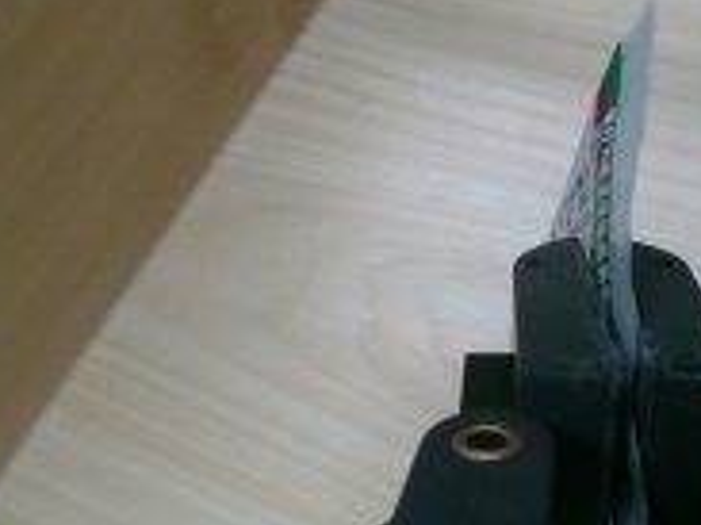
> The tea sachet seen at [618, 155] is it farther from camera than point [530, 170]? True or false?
false
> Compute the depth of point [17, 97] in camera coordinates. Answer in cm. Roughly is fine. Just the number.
15
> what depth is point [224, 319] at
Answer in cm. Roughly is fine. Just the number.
18
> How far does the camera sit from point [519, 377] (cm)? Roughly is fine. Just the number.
8
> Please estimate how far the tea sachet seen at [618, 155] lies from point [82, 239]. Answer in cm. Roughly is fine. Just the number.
11
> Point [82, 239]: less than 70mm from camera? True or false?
false
